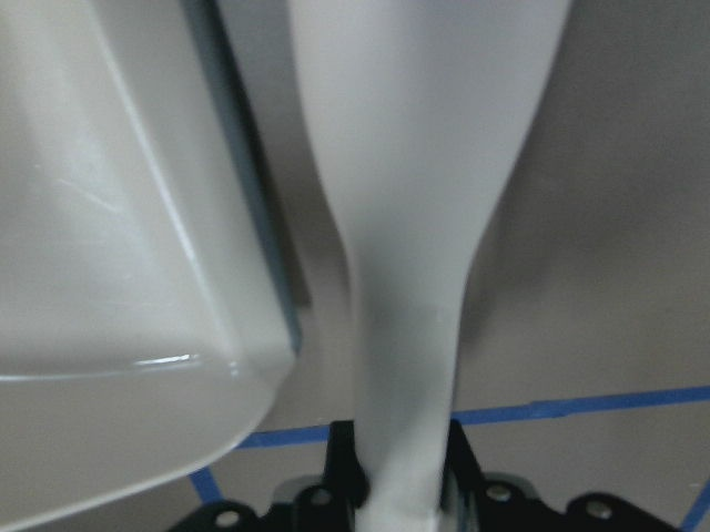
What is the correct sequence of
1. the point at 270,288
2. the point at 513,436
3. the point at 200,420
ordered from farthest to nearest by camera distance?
the point at 513,436 > the point at 200,420 > the point at 270,288

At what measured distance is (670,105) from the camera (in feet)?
0.427

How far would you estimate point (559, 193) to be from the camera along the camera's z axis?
14.3 centimetres

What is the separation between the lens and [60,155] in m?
0.127

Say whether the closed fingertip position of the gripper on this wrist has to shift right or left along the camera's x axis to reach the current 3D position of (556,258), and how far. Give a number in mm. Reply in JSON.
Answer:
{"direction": "right", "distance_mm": 49}

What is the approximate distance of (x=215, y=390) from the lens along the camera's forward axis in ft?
0.603

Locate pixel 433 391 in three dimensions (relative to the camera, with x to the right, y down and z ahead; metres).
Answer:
(0.018, 0.032, 0.128)

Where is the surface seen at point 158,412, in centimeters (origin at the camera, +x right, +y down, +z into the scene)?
(-7.6, 5.6, 19.1)

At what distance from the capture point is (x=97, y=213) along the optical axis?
0.137m

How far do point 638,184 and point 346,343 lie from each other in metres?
0.101

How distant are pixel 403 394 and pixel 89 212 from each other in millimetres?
96

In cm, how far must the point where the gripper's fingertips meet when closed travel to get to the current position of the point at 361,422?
3.4

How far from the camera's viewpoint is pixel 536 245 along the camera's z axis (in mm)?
154

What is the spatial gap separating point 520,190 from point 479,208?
27mm

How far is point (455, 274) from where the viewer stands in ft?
0.401

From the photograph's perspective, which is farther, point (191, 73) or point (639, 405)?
point (639, 405)

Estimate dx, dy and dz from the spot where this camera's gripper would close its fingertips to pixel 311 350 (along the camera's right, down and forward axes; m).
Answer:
(-0.028, -0.030, 0.015)

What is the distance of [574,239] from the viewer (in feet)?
0.504

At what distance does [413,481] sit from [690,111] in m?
0.120

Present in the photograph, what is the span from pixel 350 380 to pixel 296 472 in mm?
62

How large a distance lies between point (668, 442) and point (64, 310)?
24.5cm

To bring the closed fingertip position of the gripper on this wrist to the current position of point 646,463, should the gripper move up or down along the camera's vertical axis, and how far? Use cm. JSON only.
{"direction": "down", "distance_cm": 3.3}

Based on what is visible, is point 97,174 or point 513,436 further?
point 513,436

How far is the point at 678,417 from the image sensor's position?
214mm

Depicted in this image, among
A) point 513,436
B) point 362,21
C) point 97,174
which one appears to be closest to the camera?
point 362,21

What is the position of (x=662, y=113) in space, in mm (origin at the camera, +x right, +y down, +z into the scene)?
(77, -38, 131)

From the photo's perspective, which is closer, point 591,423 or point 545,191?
point 545,191
